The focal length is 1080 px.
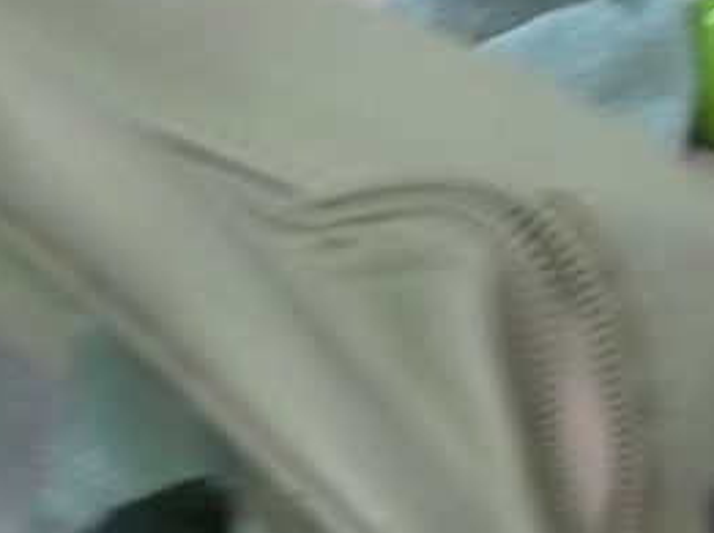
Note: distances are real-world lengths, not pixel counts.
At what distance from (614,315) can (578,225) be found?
0.034 ft

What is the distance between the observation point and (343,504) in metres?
0.089

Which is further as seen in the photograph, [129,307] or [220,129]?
[220,129]

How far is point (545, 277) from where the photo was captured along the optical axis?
0.114 metres

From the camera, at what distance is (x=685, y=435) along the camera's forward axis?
119 mm

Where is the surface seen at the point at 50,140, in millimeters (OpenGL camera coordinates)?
(-30, 12, -108)

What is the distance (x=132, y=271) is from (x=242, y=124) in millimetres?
32

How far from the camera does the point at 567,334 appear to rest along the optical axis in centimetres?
11.3

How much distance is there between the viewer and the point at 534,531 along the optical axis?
9.6cm

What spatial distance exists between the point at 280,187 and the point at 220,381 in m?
0.029

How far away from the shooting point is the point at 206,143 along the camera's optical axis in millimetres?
124

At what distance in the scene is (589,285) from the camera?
4.58 inches

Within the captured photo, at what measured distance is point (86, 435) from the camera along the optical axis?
11.1cm

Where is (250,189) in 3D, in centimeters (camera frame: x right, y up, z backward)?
(-1.1, 0.8, -11.8)

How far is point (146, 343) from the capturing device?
0.100 m

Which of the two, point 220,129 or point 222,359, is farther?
point 220,129

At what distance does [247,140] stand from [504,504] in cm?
5.2

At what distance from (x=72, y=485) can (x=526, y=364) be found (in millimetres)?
50

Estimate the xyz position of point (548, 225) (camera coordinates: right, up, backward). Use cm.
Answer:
(2.0, 0.4, -11.7)
